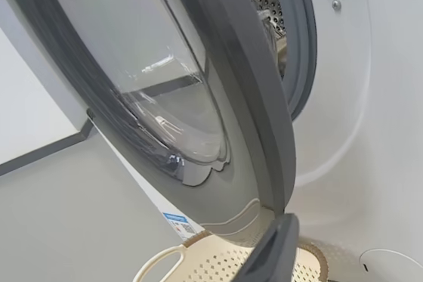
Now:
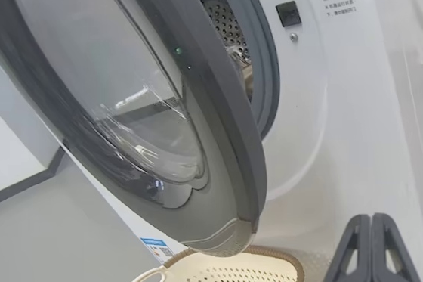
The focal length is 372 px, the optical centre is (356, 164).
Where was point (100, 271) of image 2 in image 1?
[123, 240]
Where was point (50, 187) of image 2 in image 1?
[81, 149]
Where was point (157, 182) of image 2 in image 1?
[178, 158]
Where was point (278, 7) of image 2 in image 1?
out of view
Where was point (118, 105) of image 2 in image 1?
[144, 70]
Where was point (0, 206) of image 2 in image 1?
[33, 167]
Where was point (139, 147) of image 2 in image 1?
[161, 120]
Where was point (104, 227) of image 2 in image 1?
[130, 195]
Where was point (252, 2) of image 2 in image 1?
out of view
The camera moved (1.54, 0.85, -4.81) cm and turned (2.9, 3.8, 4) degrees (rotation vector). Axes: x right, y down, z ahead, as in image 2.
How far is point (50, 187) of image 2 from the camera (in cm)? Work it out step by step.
In image 1: (81, 149)
Lens distortion: too large to triangulate
Depth ≈ 133.5 cm
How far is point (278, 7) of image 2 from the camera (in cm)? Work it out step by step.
In image 1: out of view, so can't triangulate
Depth ≈ 35.6 cm
